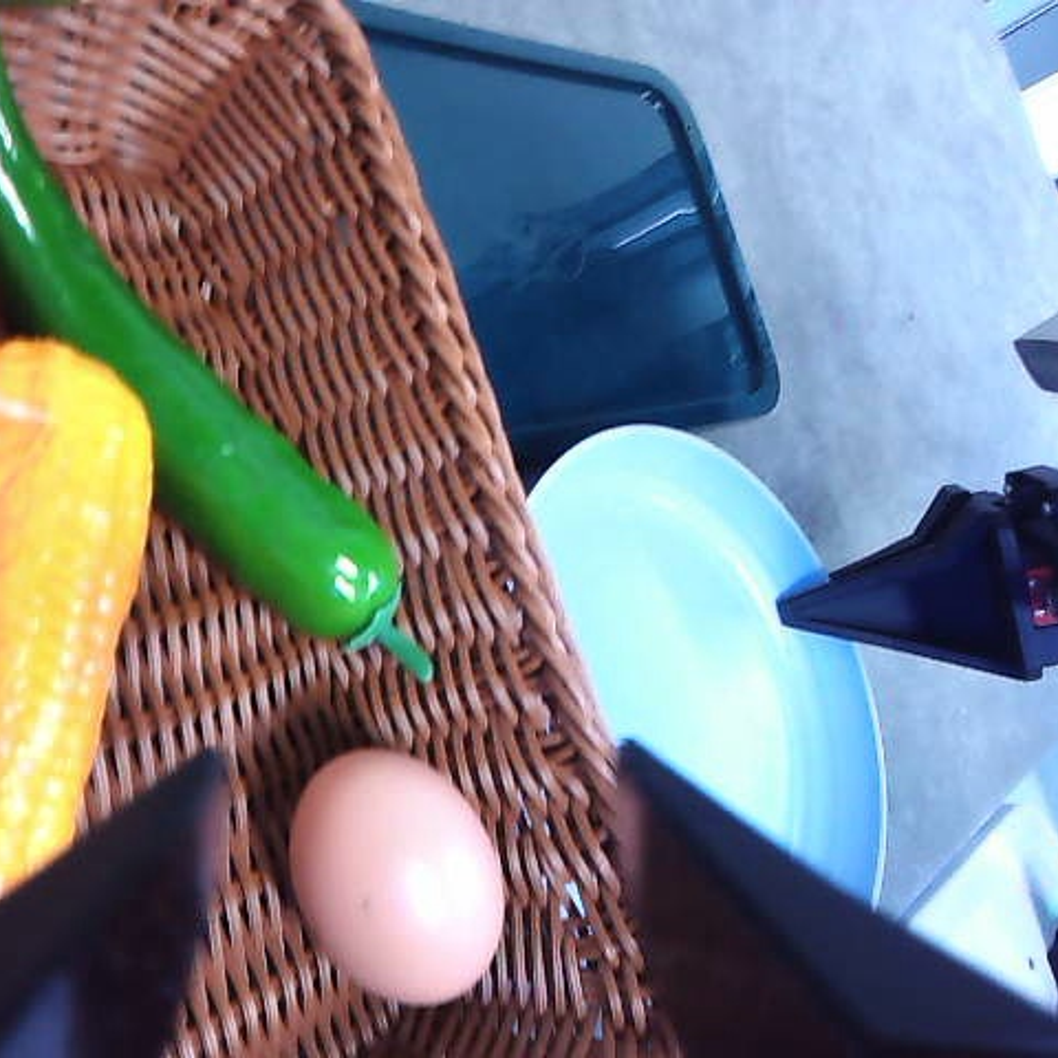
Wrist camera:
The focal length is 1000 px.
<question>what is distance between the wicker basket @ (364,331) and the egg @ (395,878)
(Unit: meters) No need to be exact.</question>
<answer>0.13</answer>
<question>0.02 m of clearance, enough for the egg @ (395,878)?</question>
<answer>no</answer>
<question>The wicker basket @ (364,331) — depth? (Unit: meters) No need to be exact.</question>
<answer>0.25</answer>
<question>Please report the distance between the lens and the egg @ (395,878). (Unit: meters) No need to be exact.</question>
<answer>0.21</answer>
